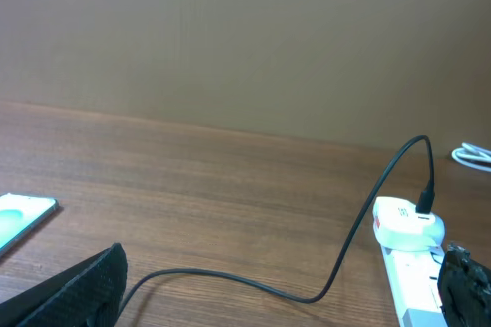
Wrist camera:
> Identify whether the white adapter is left or right of the gripper in the image.
right
> If the gripper moves 11 inches in the direction it points, is it still short of the white adapter, or not? True or false?
false
> Looking at the image, how far left or right of the fingertips is the phone? In inches, please. Number only. Use signs: + is left.
+11.7
